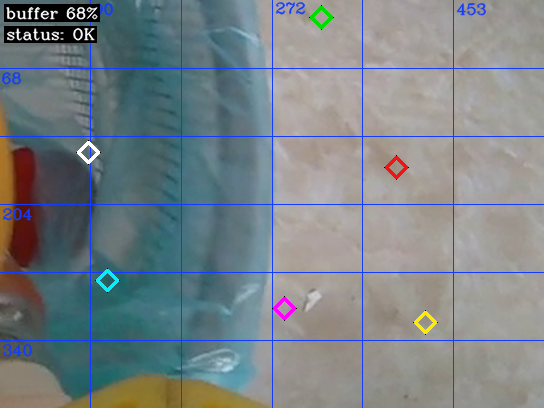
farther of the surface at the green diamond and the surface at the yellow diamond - the surface at the green diamond
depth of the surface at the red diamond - 23.4 inches
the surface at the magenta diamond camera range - 18.9 inches
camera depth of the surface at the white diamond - 6.4 inches
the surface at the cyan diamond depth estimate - 5.4 inches
